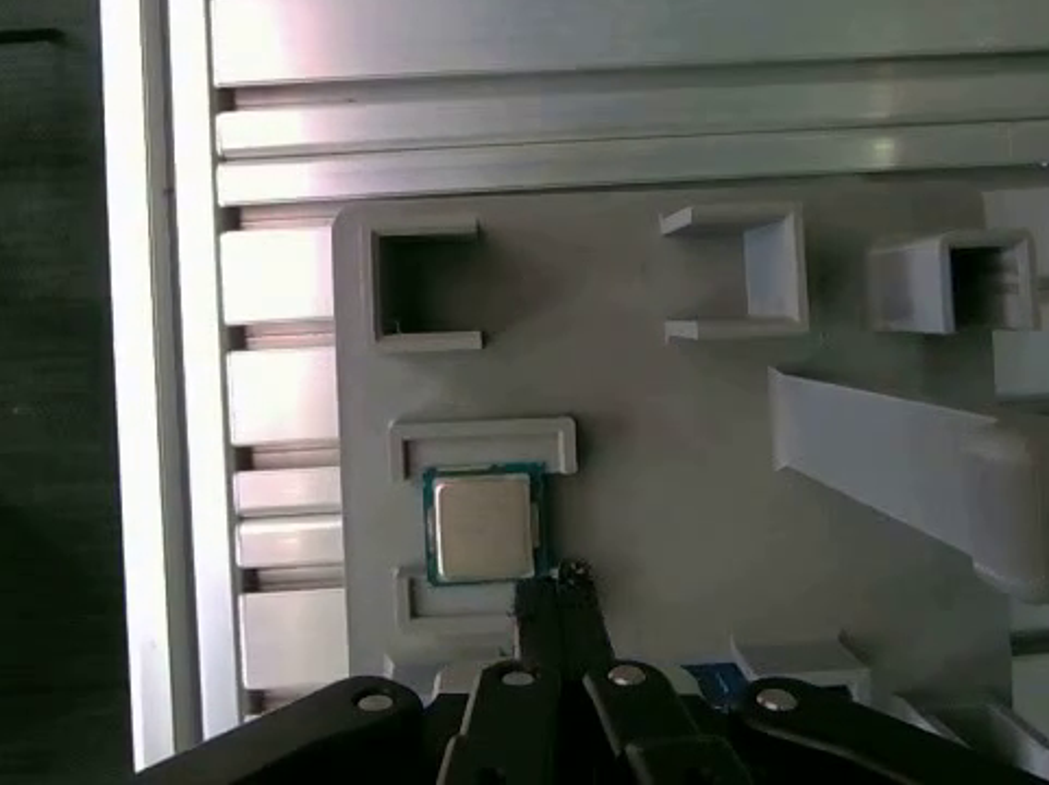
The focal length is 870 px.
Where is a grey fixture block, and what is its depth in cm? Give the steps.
Location: (938, 293)
Edge pixels: (868, 289), (1034, 276)
Size in pixels = sqrt((1034 - 868)**2 + (289 - 276)**2) = 167 px
Physical size ~ 4.8 cm
Depth = focal length * physical size / size in pixels = 870 * 4.8 / 167 = 25.0 cm
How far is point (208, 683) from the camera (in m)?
0.282
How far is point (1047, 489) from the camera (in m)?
0.144
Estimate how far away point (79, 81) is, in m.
1.137
